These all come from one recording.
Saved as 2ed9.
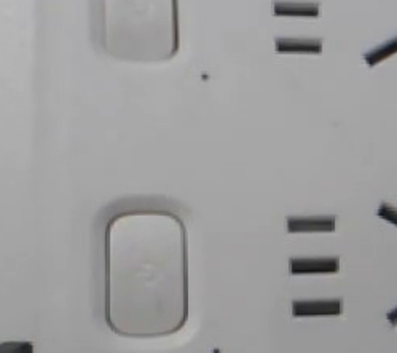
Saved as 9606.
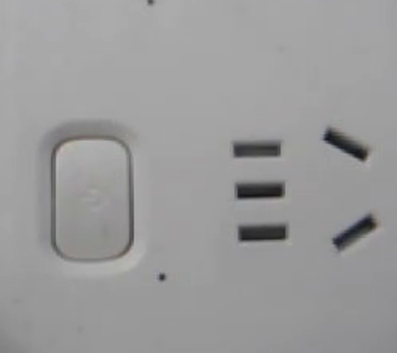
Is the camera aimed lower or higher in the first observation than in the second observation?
higher

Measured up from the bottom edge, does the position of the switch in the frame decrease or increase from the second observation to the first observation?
decrease

